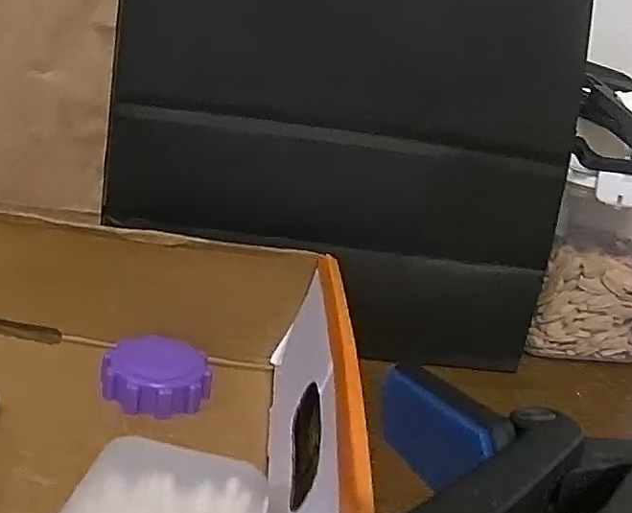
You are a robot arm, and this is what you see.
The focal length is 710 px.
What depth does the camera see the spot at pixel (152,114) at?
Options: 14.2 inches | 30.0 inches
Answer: 14.2 inches
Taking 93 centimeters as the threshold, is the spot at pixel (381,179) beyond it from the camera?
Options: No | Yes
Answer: No
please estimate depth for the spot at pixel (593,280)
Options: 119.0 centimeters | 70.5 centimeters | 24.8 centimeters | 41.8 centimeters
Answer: 41.8 centimeters
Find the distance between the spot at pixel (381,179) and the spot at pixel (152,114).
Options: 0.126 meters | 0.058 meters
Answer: 0.126 meters
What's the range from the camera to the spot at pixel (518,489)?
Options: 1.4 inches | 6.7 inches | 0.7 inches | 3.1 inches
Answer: 3.1 inches
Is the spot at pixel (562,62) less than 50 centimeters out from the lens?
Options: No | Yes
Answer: Yes
